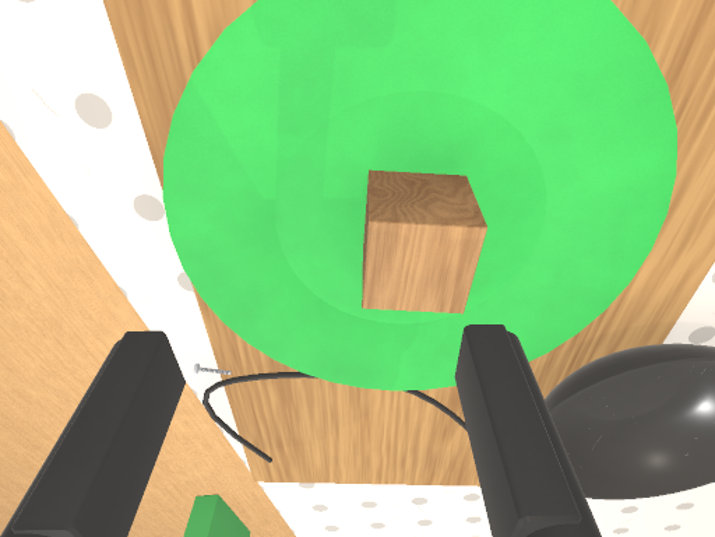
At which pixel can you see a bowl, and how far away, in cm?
(640,421), 33.7 cm

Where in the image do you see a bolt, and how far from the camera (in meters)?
(207,369), 0.310 meters

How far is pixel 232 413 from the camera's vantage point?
350 millimetres

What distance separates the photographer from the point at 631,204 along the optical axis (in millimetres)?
209

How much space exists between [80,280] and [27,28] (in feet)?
3.782

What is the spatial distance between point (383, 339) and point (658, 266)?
0.169m

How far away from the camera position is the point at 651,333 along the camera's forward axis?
28.4 cm

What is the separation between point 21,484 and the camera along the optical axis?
6.189ft

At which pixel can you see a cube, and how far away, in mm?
[421,242], 179 mm

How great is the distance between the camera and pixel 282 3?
0.159 metres

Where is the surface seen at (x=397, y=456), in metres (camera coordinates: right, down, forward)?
(0.036, 0.170, 0.387)

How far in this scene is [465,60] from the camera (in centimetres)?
17.6

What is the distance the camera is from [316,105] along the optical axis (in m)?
0.190

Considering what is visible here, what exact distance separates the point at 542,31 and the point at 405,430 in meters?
0.302

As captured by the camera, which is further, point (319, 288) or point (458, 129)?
point (319, 288)

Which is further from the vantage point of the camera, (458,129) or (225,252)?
(225,252)

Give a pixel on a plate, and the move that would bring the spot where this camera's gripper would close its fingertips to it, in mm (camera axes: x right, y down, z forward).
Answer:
(418, 104), offset (37, -94, 93)

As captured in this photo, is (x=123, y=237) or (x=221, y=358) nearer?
(x=123, y=237)

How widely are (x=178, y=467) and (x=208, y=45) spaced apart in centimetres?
195.4

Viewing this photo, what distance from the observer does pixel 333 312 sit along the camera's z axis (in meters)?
0.271

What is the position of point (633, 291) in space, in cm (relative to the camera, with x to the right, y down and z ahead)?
(16.9, 1.4, 26.2)
